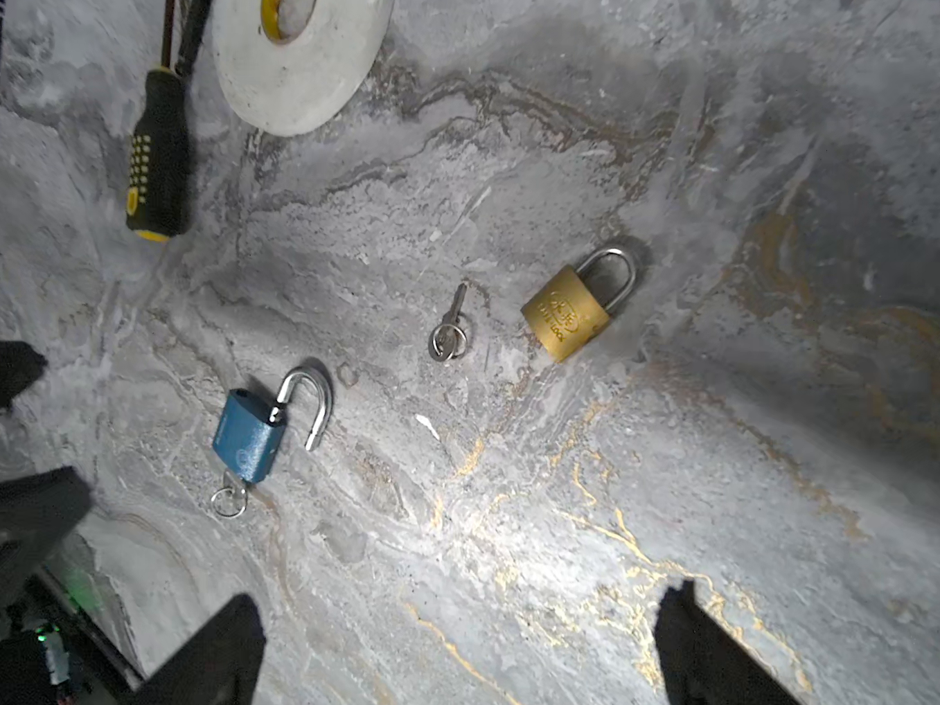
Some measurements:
Q1. Of the gripper's left or right sides in the wrist camera view, which one has the white tape roll?
A1. Left

Q2. To set a sponge in the opposite half of the image from the white tape roll, should the robot put it in the left or right half?
A2. Right

